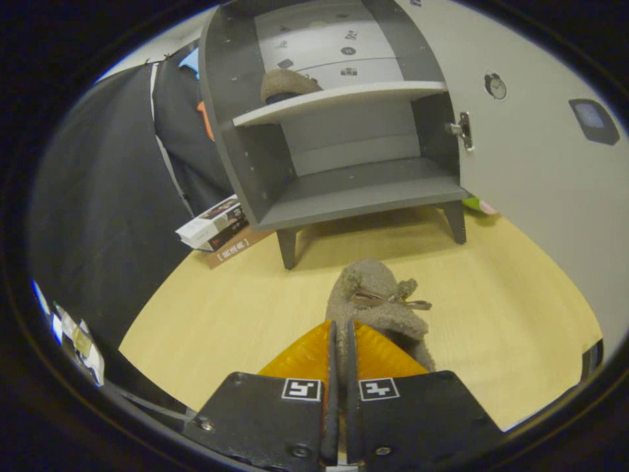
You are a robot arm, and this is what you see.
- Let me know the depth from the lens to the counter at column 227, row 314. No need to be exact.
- Approximately 0.34 m.
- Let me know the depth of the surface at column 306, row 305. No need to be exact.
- Approximately 0.32 m.
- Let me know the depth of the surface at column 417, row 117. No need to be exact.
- Approximately 0.40 m.
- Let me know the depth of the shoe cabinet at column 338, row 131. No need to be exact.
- Approximately 0.49 m.
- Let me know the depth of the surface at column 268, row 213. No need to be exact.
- Approximately 0.38 m.
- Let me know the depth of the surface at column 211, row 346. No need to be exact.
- Approximately 0.28 m.
